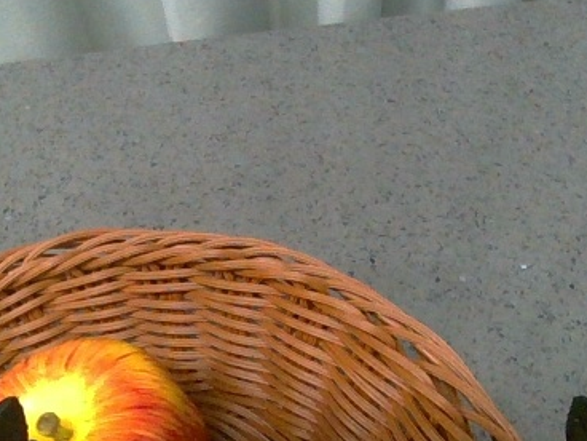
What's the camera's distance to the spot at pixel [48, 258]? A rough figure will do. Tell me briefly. 21 cm.
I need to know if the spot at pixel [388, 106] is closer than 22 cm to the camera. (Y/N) N.
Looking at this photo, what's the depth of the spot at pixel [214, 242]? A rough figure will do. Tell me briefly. The spot at pixel [214, 242] sits about 22 cm away.
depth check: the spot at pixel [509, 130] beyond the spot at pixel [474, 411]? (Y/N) Y.
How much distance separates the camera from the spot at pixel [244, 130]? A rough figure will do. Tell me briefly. I'd say 36 cm.
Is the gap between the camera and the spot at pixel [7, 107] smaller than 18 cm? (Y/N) N.
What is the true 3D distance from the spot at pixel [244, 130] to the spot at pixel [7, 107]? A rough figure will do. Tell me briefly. About 15 cm apart.
